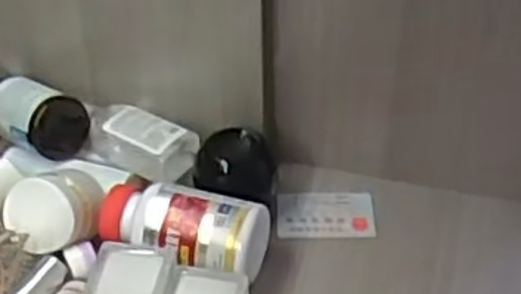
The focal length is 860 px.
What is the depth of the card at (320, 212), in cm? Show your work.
Endpoints: (278, 215), (374, 215)
True span ≈ 8.4 cm
Apparent span = 374 - 278 = 96 px
Distance from the camera = focal length * true span / apparent span = 860 * 8.4 / 96 = 75.2 cm
